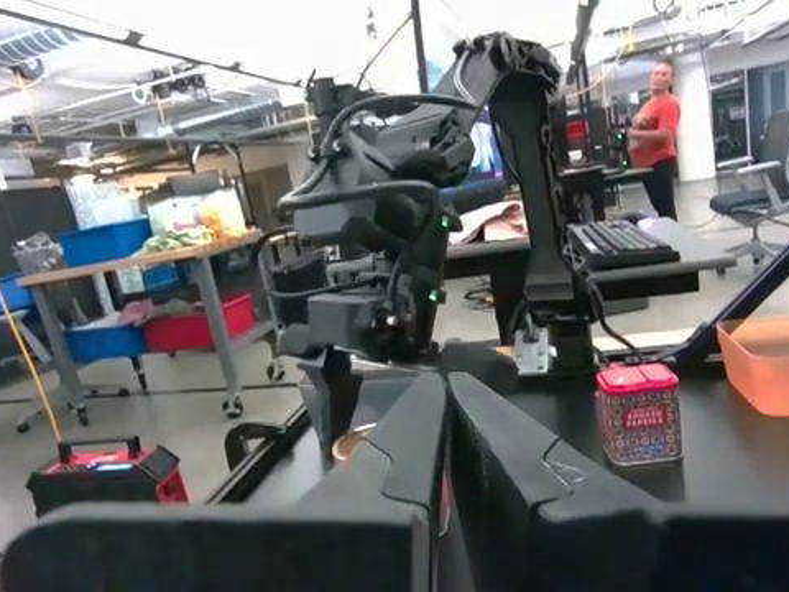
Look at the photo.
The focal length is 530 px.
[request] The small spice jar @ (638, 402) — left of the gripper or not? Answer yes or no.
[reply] no
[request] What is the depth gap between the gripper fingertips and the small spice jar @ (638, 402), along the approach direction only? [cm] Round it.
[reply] roughly 33 cm
